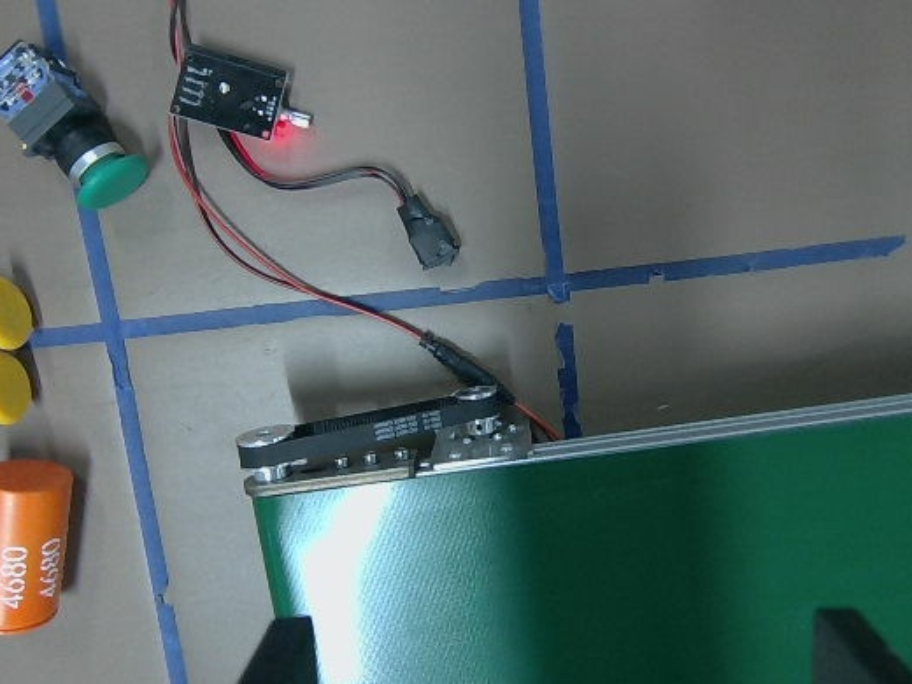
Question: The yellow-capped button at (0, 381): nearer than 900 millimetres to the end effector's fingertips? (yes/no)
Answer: yes

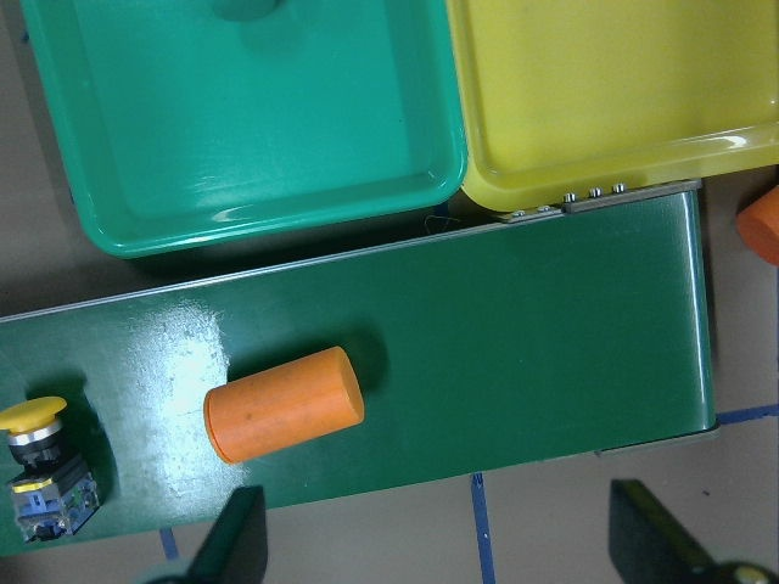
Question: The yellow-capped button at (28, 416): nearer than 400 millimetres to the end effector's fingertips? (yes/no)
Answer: yes

